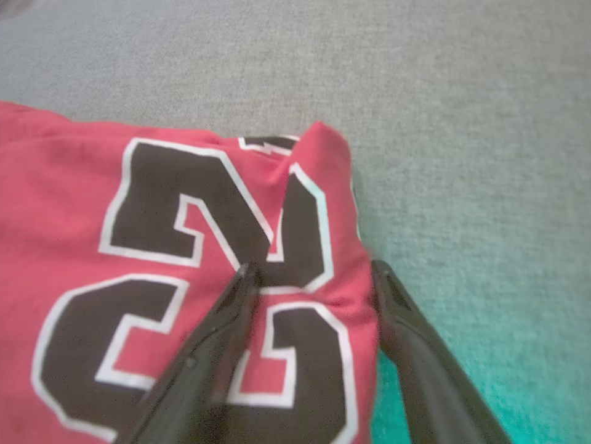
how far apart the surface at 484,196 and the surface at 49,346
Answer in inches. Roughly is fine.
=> 5
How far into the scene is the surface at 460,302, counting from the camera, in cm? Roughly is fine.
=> 9
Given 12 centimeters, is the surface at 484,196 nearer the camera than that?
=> Yes
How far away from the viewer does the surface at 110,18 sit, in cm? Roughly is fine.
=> 23
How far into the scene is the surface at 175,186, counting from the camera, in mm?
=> 104
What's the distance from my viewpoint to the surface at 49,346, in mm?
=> 74
